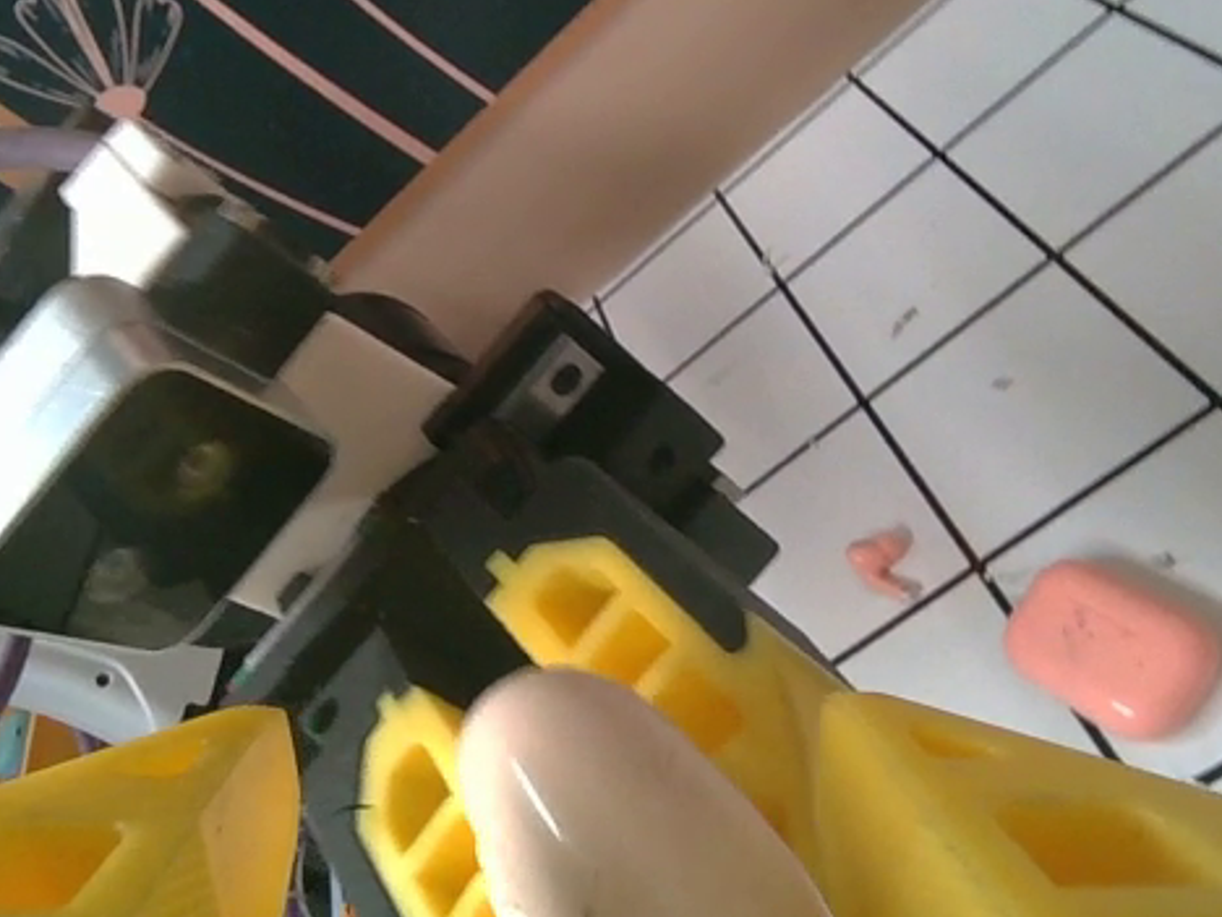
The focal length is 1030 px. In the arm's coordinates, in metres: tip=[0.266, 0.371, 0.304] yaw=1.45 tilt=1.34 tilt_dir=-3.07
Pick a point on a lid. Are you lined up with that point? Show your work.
Lid: at (646, 832)
Where the gripper would land if it went straight down: (549, 752)
Gap right in the image ≈ 0.012 m
Gap up in the image ≈ -0.012 m
Image right, in the arm's axes = (cos(yaw), sin(yaw)) = (cos(1.45), sin(1.45)) = (0.121, 0.993)
Image up, in the arm's axes = (-sin(yaw), cos(yaw)) = (-0.993, 0.121)
Move = gap right × image right + gap up × image up = 0.012 × (0.121, 0.993) + (-0.012) × (-0.993, 0.121) = (0.013, 0.010) m
Target = tip + move = (0.266, 0.371) + (0.013, 0.010) = (0.279, 0.381) m
Length of the move = √(0.013² + 0.010²) = 0.016 m
Lined up (within 0.02 m)? 0.016 < 0.02, so yes
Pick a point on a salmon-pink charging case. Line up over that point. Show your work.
Salmon-pink charging case: at (1111, 646)
Where the gripper would land if it went straight down: (549, 752)
Gap right in the image ≈ 0.009 m
Gap up in the image ≈ 0.132 m
Image right, in the arm's axes = (cos(yaw), sin(yaw)) = (cos(1.45), sin(1.45)) = (0.121, 0.993)
Image up, in the arm's axes = (-sin(yaw), cos(yaw)) = (-0.993, 0.121)
Move = gap right × image right + gap up × image up = 0.009 × (0.121, 0.993) + 0.132 × (-0.993, 0.121) = (-0.130, 0.025) m
Target = tip + move = (0.266, 0.371) + (-0.130, 0.025) = (0.136, 0.396) m
Length of the move = √((-0.130)² + 0.025²) = 0.132 m
Lined up before moving (within 0.02 m)? 0.132 ≥ 0.02, so no
